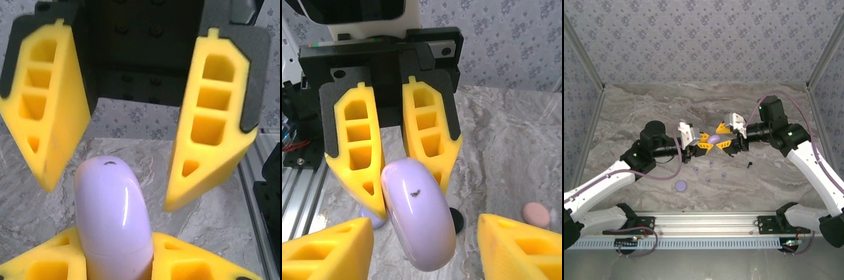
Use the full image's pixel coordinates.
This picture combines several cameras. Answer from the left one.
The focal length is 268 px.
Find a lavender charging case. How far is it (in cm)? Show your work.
Position in the image: (113, 237)
Edges: (80, 239), (149, 224)
Size in the image = sqrt((149 - 80)**2 + (239 - 224)**2) = 71 px
Physical size ~ 1.9 cm
Depth = focal length * physical size / size in the image = 268 * 1.9 / 71 = 7.2 cm
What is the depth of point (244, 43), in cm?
9.5
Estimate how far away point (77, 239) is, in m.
0.080
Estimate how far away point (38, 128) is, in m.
0.099
